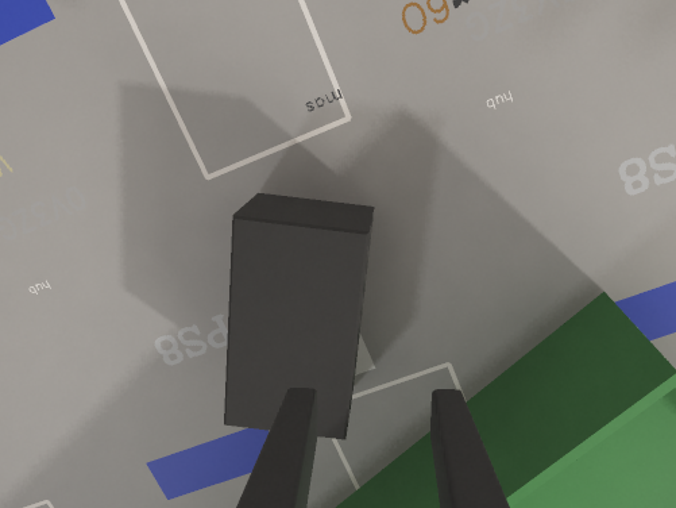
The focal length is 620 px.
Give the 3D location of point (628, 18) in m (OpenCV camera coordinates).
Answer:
(0.084, -0.068, 0.179)

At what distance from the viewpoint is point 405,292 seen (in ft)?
0.685

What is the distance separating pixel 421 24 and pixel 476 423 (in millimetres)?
126

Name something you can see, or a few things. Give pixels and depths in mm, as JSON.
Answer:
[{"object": "box", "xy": [294, 307], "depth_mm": 178}]

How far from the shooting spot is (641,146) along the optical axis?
7.40 inches

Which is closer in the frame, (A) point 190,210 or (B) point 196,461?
(A) point 190,210

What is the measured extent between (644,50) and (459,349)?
10.9 cm

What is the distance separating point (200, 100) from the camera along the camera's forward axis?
7.78 inches

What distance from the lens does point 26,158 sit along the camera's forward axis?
20.8cm

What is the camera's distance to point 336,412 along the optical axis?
0.610 feet

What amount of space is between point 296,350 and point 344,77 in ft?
0.274

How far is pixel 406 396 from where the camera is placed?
22.0cm

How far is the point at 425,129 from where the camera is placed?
0.193m

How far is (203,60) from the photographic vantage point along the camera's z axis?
0.637 ft

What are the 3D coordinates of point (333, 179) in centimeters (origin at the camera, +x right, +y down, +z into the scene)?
(-0.1, -2.4, 20.0)

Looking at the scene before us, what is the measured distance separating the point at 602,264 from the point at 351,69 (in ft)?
0.334
